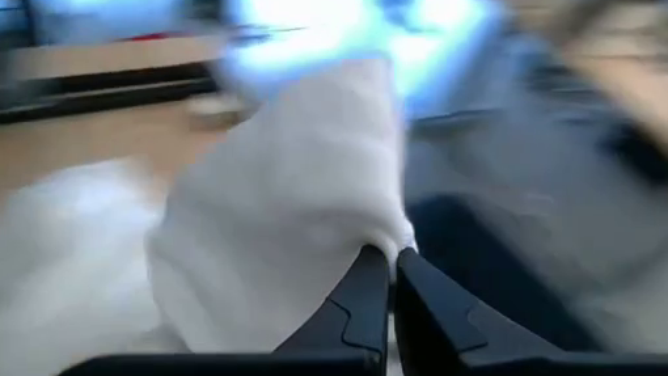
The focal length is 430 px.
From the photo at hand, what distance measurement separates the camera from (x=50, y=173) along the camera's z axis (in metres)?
0.592

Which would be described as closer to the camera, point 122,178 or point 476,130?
point 122,178

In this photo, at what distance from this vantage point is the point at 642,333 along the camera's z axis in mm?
1782

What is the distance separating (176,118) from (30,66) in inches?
9.10

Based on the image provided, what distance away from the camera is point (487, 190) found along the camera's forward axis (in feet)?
7.084

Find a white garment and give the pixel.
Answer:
(291, 203)

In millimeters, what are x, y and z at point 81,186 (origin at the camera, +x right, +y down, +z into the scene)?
(-298, -1, 510)

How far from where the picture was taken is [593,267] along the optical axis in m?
1.984

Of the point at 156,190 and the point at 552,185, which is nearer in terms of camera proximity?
the point at 156,190

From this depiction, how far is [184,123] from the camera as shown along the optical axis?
729 mm

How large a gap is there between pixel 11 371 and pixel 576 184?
267.5cm

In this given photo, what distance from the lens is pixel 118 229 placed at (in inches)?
17.76

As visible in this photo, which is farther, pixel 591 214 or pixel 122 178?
pixel 591 214

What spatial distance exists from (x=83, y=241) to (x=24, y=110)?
342mm

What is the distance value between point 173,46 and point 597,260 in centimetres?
209.0

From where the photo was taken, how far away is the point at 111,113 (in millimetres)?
700

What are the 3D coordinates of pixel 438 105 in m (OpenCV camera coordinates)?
(0.643, -0.508, 2.604)

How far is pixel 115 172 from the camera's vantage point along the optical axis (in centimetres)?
55.6
